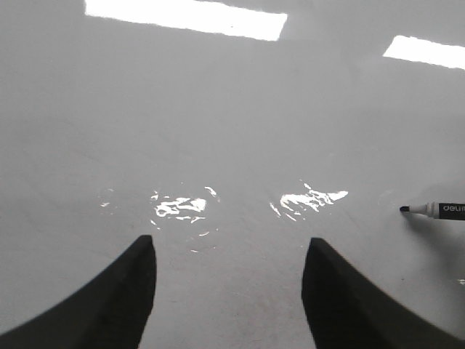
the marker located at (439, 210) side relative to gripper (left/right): Right
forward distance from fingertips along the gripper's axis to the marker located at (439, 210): 17.5 centimeters
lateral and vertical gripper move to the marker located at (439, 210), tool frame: Right 18.0 centimeters; down 7.7 centimeters
